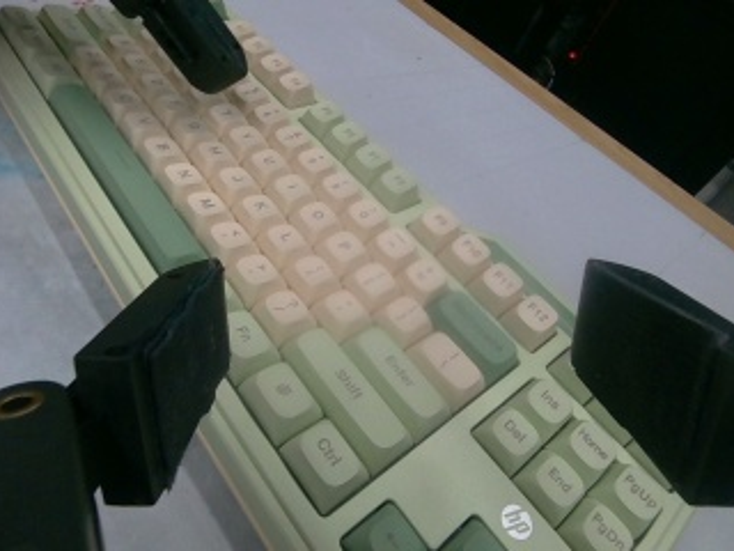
The estimated depth of point x=576, y=49 from the camera is 71 inches.
From where the picture was taken, point x=166, y=251 is about 7 inches away.
Looking through the camera, point x=478, y=113 is about 16 inches away.
Checking point x=248, y=111 against point x=317, y=487, the farther from the camera turns out to be point x=248, y=111.
Along the optical axis, point x=65, y=212 is offset behind point x=324, y=389 by 2 inches.
The real-world distance between point x=317, y=487 and point x=478, y=113 is approximately 13 inches.
Point x=324, y=389 and point x=248, y=111 are 6 inches apart.
